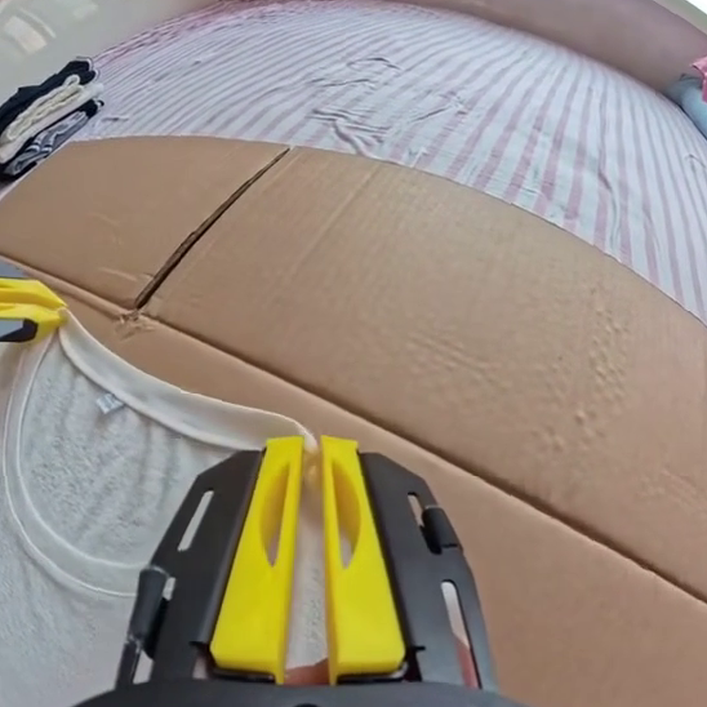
From where the picture was taken, the spot at pixel (418,158) is about 0.504 metres away.
From where the picture was taken, the spot at pixel (114,158) is about 0.497 metres away.
From the viewpoint of this photo, the spot at pixel (532,628) is 0.185 metres away.
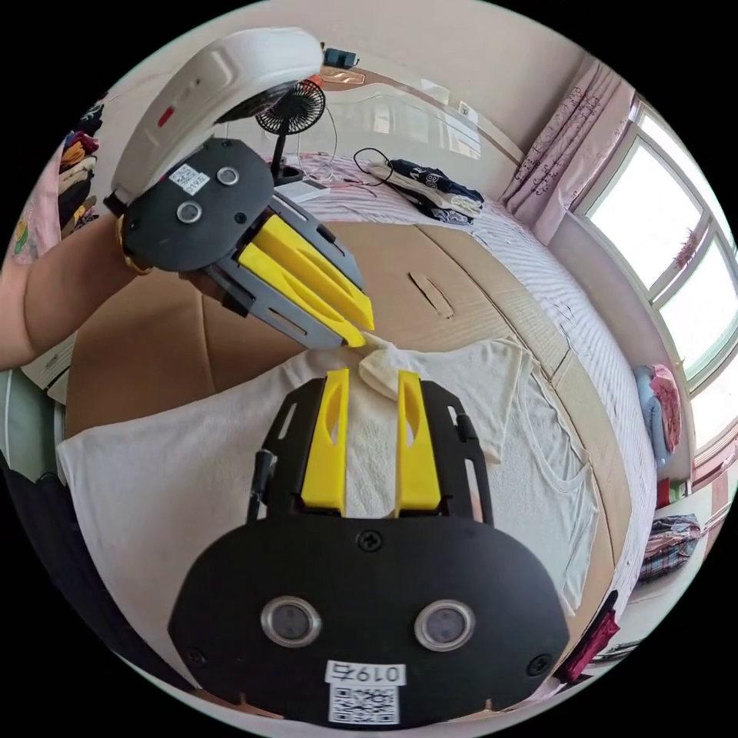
From where the picture was taken, the spot at pixel (509,387) is about 0.339 metres away.
From where the picture was taken, the spot at pixel (175,336) is about 0.224 metres away.
From the viewpoint of this photo, the spot at pixel (358,244) is 0.428 metres away.
